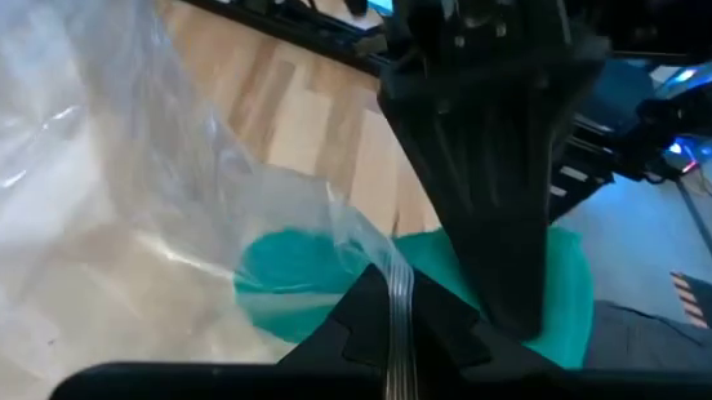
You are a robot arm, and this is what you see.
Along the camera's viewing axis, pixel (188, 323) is 12.4 inches out.
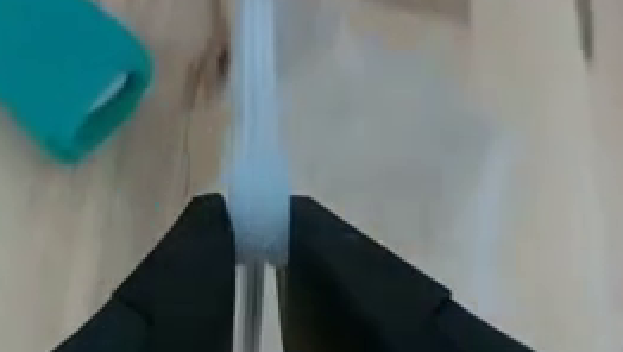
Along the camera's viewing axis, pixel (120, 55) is 9.2 inches out.
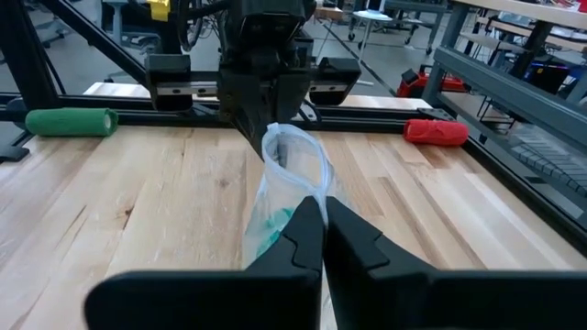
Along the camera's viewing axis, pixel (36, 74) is 17.4 inches out.
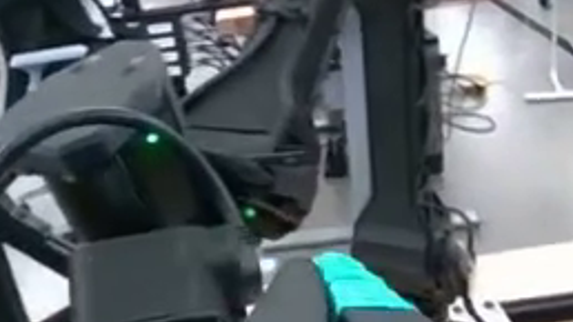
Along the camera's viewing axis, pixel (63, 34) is 98.5 inches out.
